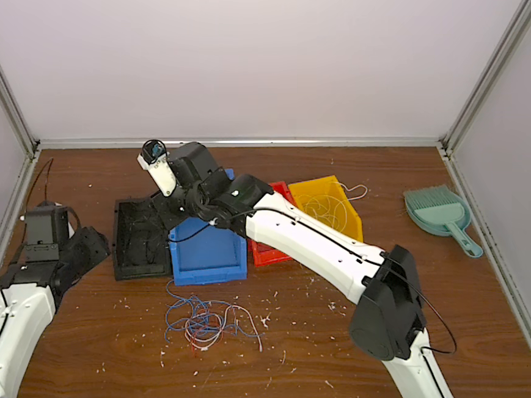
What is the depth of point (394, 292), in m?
0.58
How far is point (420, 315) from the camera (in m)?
0.59
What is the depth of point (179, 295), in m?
0.94
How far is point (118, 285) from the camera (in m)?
0.96
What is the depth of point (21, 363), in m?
0.50
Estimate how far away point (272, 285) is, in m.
0.97
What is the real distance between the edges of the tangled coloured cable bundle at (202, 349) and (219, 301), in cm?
10.2
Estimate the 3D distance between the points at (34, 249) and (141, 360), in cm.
34.9
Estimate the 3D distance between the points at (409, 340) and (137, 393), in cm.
50.7
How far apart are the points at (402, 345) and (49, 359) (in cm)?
66.1
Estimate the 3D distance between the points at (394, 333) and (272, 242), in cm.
18.6
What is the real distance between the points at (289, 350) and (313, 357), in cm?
4.9
